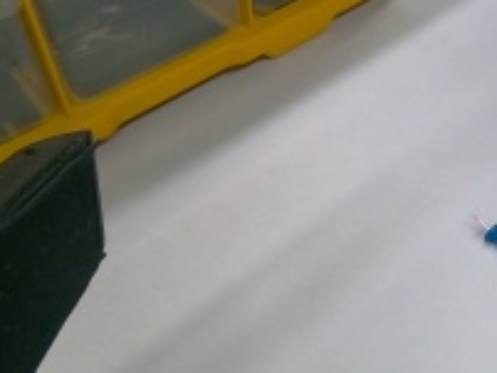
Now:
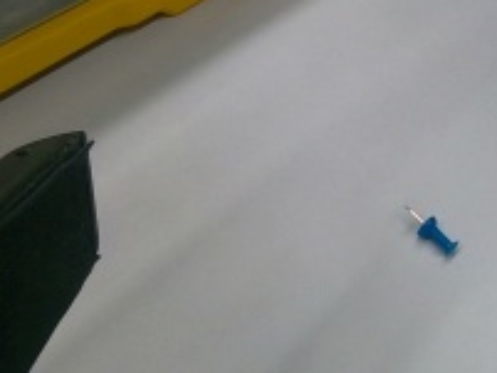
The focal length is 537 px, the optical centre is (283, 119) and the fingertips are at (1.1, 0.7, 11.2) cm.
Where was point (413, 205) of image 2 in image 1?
[480, 215]
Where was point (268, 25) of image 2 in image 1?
[351, 70]
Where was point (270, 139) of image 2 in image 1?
[359, 160]
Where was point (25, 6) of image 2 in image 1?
[164, 44]
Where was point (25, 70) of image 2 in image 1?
[160, 95]
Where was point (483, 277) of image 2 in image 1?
out of view
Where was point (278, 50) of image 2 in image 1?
[361, 90]
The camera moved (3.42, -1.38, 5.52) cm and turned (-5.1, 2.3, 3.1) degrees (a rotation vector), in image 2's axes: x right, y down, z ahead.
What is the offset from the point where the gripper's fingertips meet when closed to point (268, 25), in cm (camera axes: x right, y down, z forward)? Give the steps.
Match in image 1: (351, 70)
Lens distortion: small
Without the rotation = (351, 70) rotated by (5.1, -2.3, -3.1) degrees = (326, 19)
Shift in x = 326 − 268 = 58 px
Pixels from centre = 326 − 283 = 43 px
Depth = (focal length × move right − pixels from centre × move ahead) / shift = (537 × 3.42 − 43 × 5.52) / 58 = (1836.54 − 237.36) / 58 = 1599.18 / 58 = 27.6 cm
Right of the camera = (x − centre x) × depth / focal length = (268 − 283) × 27.6 / 537 = -0.8 cm
Down from the camera = (y − centre y) × depth / focal length = (25 − 119) × 27.6 / 537 = -4.8 cm
Offset = (right, down, depth) − fingertips = (-0.8, -4.8, 27.6) − (1.1, 0.7, 11.2) = (-1.9, -5.5, 16.4) cm
Would closing now pinch that exact spot? no
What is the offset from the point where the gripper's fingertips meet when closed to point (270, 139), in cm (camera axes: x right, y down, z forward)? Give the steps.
Match in image 1: (359, 160)
Lens distortion: small
Without the rotation = (359, 160) rotated by (5.1, -2.3, -3.1) degrees = (338, 108)
Shift in x = 338 − 270 = 68 px
Pixels from centre = 338 − 283 = 55 px
Depth = (focal length × move right − pixels from centre × move ahead) / shift = (537 × 3.42 − 55 × 5.52) / 68 = (1836.54 − 303.6) / 68 = 1532.94 / 68 = 22.5 cm
Right of the camera = (x − centre x) × depth / focal length = (270 − 283) × 22.5 / 537 = -0.5 cm
Down from the camera = (y − centre y) × depth / focal length = (139 − 119) × 22.5 / 537 = 0.8 cm
Offset = (right, down, depth) − fingertips = (-0.5, 0.8, 22.5) − (1.1, 0.7, 11.2) = (-1.6, 0.1, 11.3) cm
Would closing now pinch that exact spot? no
